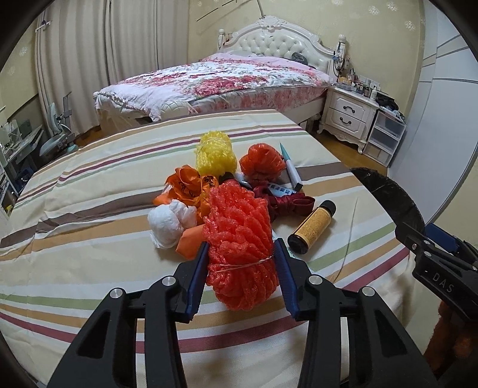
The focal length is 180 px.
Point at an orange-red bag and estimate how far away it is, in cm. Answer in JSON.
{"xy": [262, 161], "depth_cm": 20.6}
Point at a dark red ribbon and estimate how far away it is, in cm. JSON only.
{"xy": [293, 204], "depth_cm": 18.5}
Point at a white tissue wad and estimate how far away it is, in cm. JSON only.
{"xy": [166, 222], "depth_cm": 14.9}
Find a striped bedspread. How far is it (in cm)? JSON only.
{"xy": [89, 214], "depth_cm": 18.9}
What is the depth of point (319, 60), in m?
1.496
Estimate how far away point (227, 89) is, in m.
0.654
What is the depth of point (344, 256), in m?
0.163
